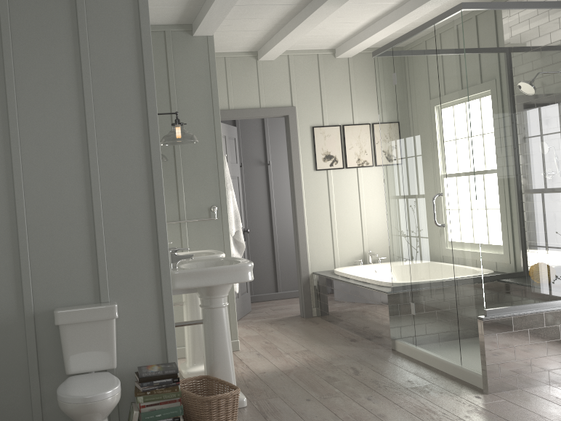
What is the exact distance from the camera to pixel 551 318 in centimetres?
411

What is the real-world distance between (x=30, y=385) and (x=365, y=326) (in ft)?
10.1

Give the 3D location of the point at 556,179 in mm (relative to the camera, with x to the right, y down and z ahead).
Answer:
(1714, -192, 4178)

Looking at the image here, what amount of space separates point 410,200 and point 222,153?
5.36 feet

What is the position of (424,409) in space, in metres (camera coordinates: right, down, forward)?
(0.81, 1.14, 3.78)

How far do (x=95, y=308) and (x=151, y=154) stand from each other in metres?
0.89

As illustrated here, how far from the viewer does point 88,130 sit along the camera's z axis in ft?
11.2

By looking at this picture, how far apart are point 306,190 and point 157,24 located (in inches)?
93.7

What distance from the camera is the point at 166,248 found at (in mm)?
3532

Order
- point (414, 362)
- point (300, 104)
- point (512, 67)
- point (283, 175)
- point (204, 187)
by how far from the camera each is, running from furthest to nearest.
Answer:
point (283, 175) > point (300, 104) > point (204, 187) > point (414, 362) > point (512, 67)

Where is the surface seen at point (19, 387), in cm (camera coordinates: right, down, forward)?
(-138, 94, 331)

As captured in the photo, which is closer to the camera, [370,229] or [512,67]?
[512,67]

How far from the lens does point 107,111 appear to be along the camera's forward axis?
3445 millimetres

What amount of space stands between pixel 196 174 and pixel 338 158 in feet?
6.52

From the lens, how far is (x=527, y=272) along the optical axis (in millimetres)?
4115

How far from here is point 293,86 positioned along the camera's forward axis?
263 inches

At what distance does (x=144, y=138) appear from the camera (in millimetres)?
3505

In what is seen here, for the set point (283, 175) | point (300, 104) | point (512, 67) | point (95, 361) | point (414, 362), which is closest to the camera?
point (95, 361)

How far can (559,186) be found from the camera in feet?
13.7

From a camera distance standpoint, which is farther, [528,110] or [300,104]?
[300,104]

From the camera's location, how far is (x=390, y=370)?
461cm

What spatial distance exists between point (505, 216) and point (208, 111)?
2537 millimetres
